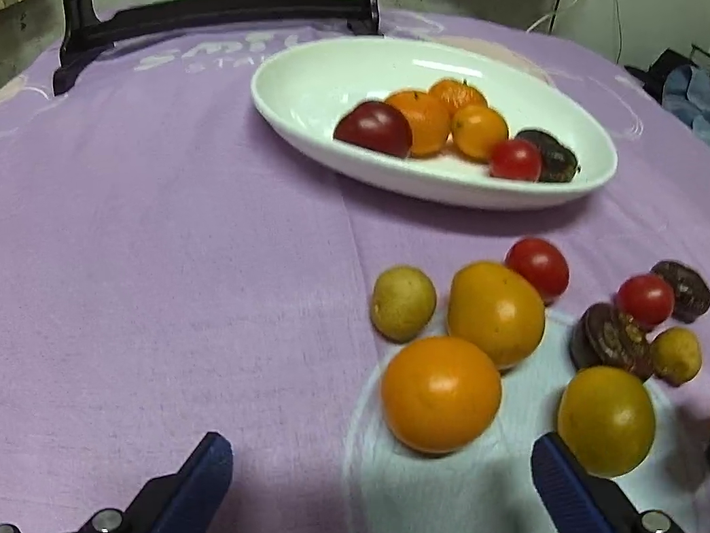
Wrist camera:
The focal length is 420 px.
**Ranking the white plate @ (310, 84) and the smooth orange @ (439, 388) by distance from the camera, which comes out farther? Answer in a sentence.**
The white plate is more distant.

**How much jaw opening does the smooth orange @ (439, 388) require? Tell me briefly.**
About 3.7 cm, judging by the image.

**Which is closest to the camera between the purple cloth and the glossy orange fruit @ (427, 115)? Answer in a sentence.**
The purple cloth is nearer.

